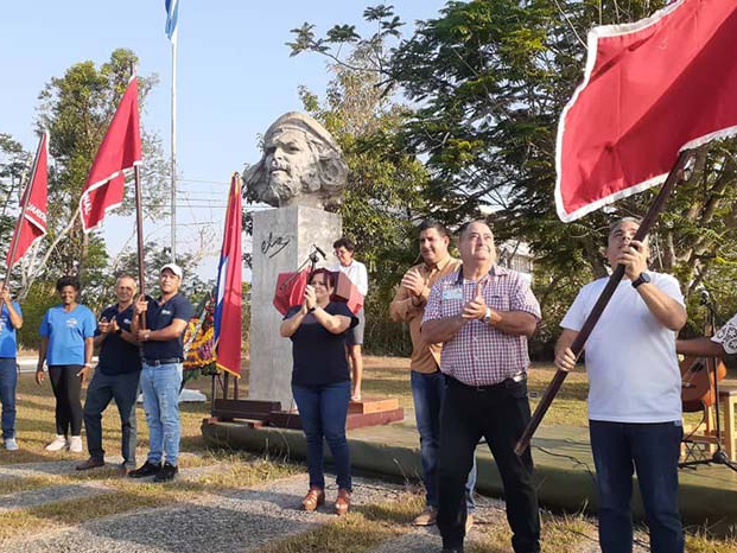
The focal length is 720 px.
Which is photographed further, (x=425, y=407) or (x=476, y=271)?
(x=425, y=407)

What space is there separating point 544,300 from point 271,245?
41.4ft

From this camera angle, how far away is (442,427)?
3736mm

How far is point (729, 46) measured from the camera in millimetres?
2810

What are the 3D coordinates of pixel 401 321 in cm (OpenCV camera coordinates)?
(23, 30, 487)

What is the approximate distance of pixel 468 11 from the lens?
40.8ft

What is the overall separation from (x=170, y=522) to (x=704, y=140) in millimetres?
3791

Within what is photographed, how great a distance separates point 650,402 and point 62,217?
28.5m

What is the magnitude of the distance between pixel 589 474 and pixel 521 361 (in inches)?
57.8

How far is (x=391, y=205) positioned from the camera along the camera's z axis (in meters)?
21.6

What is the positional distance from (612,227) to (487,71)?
33.8 ft

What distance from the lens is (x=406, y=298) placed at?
183 inches

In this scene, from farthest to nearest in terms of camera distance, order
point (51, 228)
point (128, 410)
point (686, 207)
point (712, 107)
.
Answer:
1. point (51, 228)
2. point (686, 207)
3. point (128, 410)
4. point (712, 107)

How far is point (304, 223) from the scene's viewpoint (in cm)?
786

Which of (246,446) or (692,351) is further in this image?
(246,446)

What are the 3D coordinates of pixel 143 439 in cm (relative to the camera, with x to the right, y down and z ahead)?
(-248, 180, 787)

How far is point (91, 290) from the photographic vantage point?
27.8m

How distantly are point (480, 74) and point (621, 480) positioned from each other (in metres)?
10.9

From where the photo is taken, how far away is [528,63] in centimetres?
1252

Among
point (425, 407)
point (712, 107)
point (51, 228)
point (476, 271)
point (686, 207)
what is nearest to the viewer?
point (712, 107)

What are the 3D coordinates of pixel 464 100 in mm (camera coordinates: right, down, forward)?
(1757, -3222, 13126)

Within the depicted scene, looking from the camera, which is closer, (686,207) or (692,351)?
(692,351)

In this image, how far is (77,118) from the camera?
2741cm
